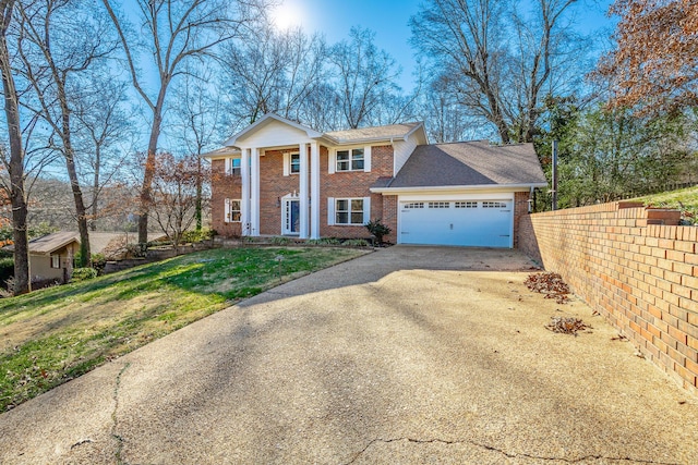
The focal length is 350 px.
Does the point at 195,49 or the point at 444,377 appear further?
the point at 195,49

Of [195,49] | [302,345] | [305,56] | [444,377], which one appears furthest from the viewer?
[305,56]

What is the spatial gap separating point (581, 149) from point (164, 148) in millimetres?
20874

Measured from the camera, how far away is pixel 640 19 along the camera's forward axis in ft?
29.7

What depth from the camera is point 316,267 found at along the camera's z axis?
8.73 meters

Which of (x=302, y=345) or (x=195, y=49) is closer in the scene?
(x=302, y=345)

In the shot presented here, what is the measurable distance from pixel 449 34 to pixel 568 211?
22.2 m

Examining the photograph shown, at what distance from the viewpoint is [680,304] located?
2.60m

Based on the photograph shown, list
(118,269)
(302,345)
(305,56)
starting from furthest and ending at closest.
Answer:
(305,56) → (118,269) → (302,345)

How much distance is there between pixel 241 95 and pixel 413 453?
27123 millimetres

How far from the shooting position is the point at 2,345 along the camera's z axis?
5.18 metres

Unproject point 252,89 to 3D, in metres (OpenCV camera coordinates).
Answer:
(-7.06, -10.46, 25.52)

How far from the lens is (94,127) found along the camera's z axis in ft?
45.6

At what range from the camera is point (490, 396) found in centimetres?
258

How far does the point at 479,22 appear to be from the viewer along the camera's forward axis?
911 inches

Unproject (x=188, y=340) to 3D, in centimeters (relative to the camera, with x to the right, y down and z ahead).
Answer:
(-196, 132, 425)

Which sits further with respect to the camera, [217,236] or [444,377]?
[217,236]

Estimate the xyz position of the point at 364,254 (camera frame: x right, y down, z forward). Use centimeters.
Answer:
(52, 72, 1149)

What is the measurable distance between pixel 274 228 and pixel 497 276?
11.9 metres

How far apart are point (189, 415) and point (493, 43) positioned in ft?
88.9

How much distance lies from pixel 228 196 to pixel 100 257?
6374 mm

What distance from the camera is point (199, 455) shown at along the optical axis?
215 centimetres

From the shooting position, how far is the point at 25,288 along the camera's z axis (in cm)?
1255
